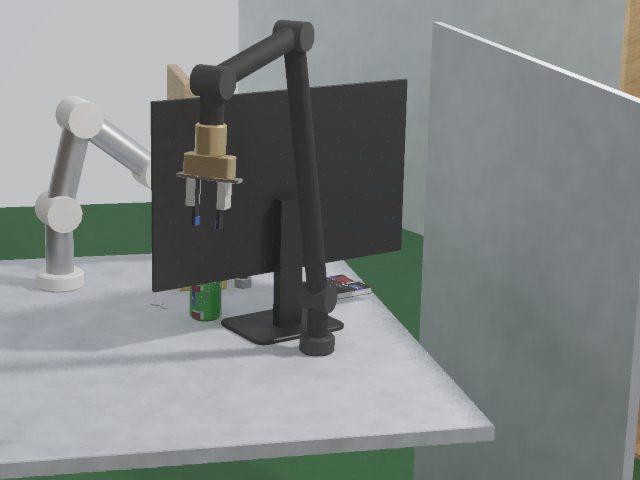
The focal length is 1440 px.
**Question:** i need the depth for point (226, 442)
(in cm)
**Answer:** 244 cm.

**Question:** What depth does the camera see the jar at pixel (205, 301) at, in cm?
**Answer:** 303 cm.

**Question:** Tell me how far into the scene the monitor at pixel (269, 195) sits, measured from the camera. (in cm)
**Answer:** 293 cm.

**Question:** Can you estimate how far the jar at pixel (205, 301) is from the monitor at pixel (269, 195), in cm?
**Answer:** 28 cm.

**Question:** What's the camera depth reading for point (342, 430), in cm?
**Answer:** 250 cm.

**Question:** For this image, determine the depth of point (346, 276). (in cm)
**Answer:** 334 cm.

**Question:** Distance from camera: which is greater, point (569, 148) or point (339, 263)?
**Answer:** Point (339, 263).

